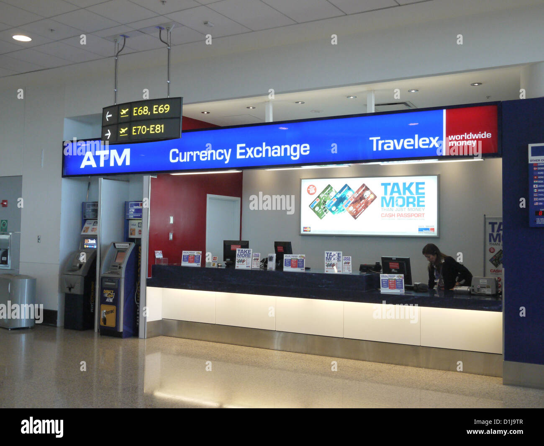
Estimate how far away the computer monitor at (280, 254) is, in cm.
734.0
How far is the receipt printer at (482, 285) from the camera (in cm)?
550.8
